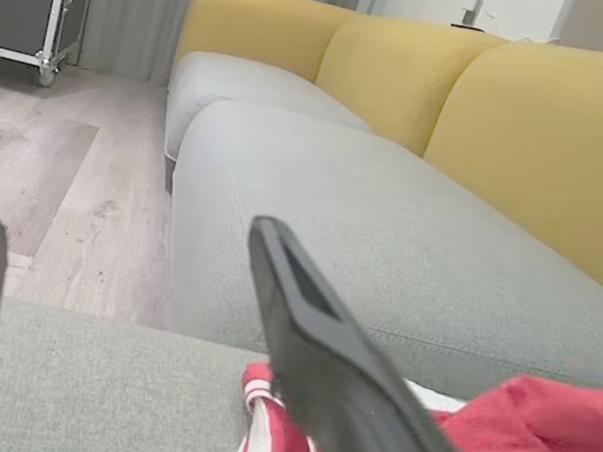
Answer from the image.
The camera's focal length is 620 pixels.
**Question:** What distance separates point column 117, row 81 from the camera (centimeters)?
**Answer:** About 312cm.

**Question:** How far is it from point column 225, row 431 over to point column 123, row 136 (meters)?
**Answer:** roughly 2.03m

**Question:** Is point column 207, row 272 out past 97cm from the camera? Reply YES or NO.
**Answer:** NO.

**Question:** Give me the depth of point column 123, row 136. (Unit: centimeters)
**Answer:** Estimated at 222cm.

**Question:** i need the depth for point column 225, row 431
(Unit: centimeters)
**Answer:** I'd say 33cm.

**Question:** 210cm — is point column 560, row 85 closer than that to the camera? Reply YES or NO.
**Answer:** YES.

